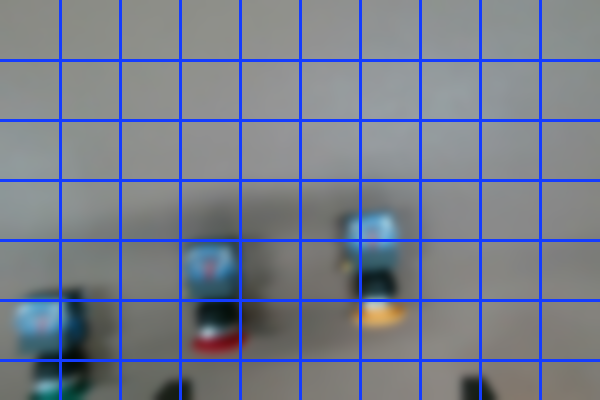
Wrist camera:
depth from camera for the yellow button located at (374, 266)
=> 12.6 inches
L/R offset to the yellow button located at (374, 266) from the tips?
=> 1.0 inches to the right
